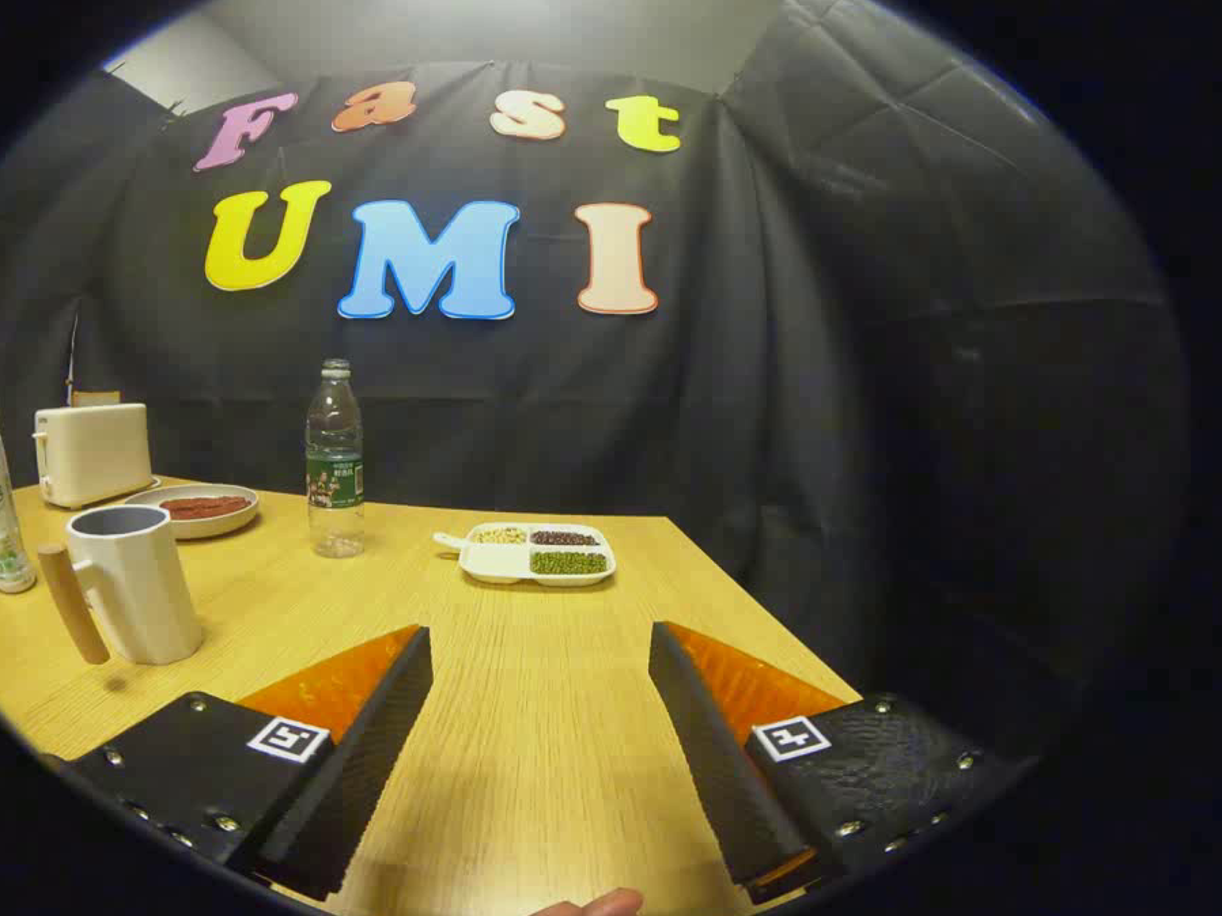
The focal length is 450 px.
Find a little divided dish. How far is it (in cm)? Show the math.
Pixel: (504, 557)
Edges: (456, 552), (613, 556)
Apparent size = sqrt((613 - 456)^2 + (556 - 552)^2) = 157 px
Real size ≈ 14.3 cm
Depth = focal length * real size / apparent size = 450 * 14.3 / 157 = 41.0 cm
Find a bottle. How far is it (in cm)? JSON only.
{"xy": [336, 421], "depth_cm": 40.2}
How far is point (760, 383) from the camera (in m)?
0.752
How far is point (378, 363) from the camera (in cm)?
75.8
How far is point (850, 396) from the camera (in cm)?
65.9
